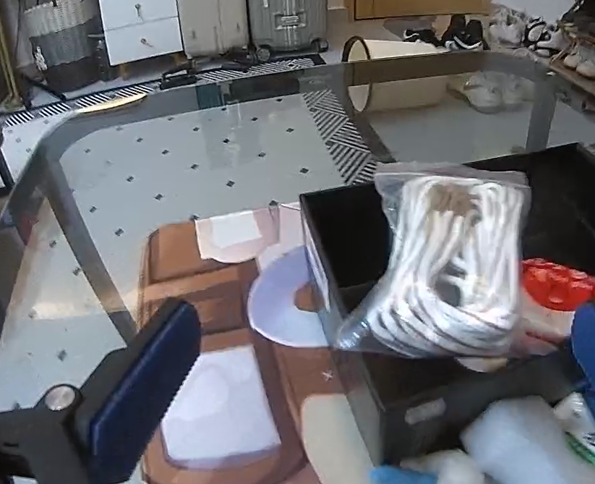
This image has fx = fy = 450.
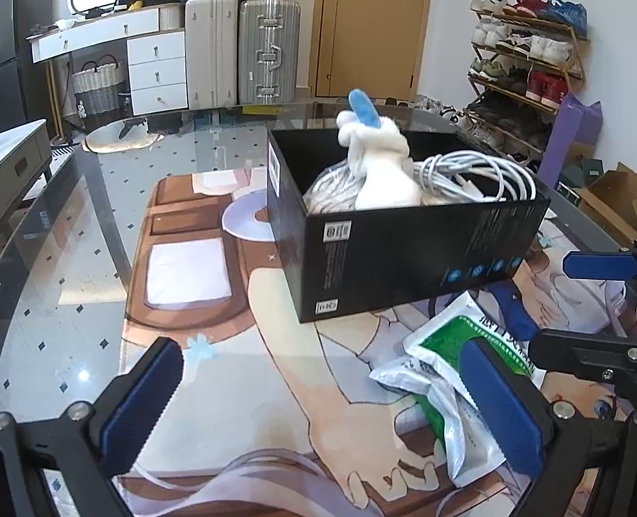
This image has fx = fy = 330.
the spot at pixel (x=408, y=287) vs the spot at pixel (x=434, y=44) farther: The spot at pixel (x=434, y=44)
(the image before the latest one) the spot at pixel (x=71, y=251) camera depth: 32.0 centimetres
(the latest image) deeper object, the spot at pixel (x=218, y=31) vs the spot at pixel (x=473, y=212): The spot at pixel (x=218, y=31)
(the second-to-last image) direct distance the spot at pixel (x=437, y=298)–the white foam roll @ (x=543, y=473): 7.4 centimetres
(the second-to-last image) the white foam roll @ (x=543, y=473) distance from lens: 11.9 centimetres
